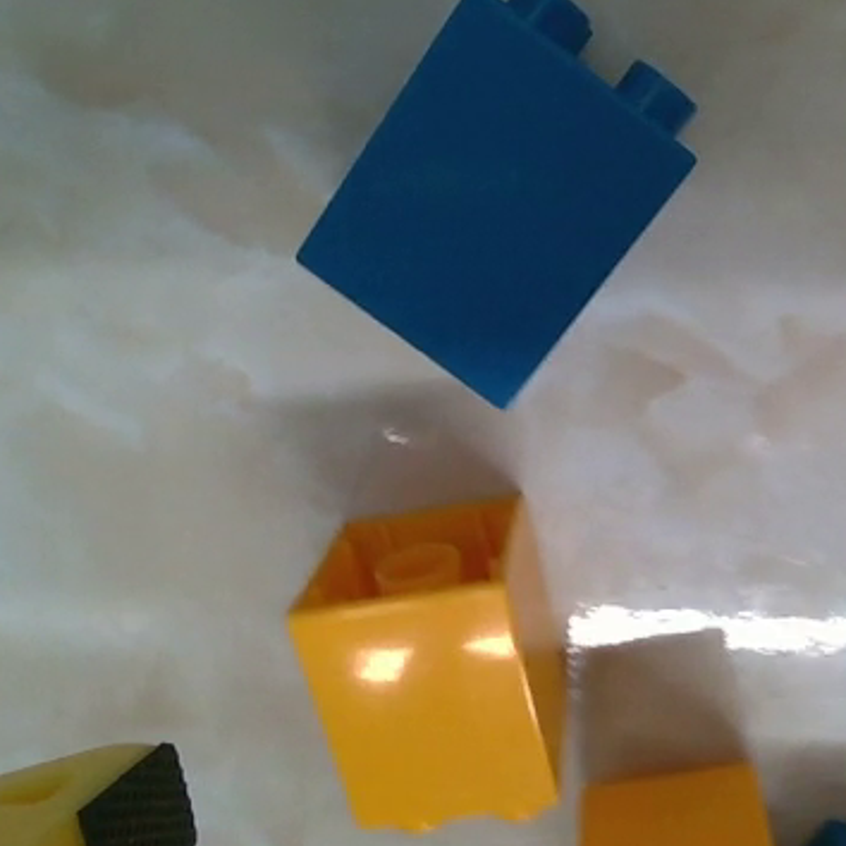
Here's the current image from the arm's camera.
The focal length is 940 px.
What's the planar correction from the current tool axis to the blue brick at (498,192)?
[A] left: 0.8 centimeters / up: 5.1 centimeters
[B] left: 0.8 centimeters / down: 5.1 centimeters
A

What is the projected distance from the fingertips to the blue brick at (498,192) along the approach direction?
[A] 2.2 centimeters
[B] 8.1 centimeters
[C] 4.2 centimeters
C

